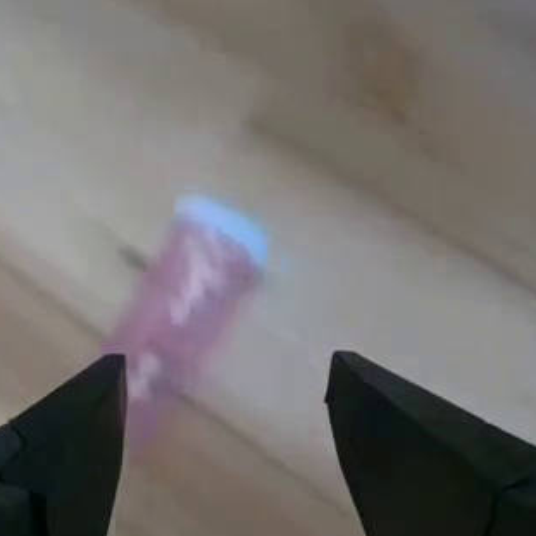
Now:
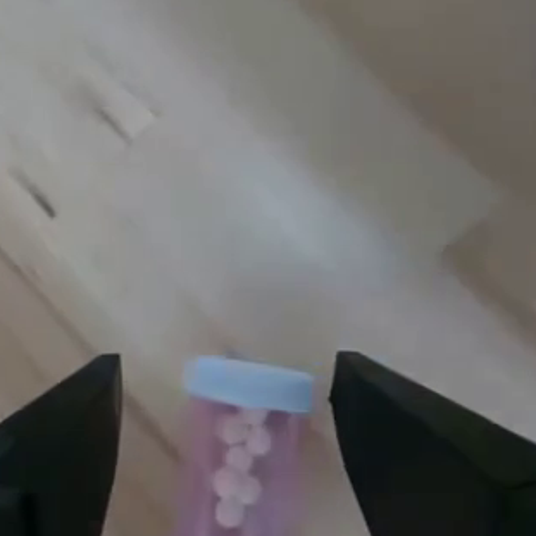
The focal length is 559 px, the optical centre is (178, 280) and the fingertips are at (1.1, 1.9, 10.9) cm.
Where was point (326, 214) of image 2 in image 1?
[153, 116]
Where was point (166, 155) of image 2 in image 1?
[29, 104]
